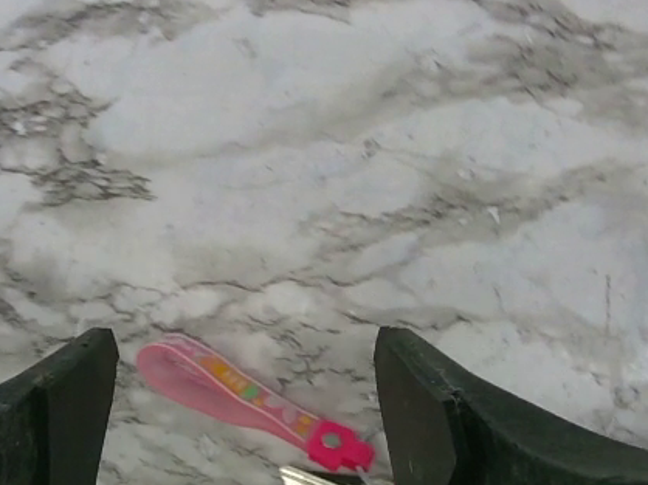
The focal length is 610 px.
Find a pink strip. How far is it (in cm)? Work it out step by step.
Location: (179, 366)
Edges: (141, 349), (370, 463)
Span in pixels = √((370 − 141)² + (463 − 349)²) = 256 px
True span ≈ 11.1 cm
Depth = focal length × true span ÷ span in pixels = 610 × 11.1 ÷ 256 = 26.4 cm
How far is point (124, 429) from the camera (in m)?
0.27
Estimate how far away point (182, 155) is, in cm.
28.7
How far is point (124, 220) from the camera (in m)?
0.29
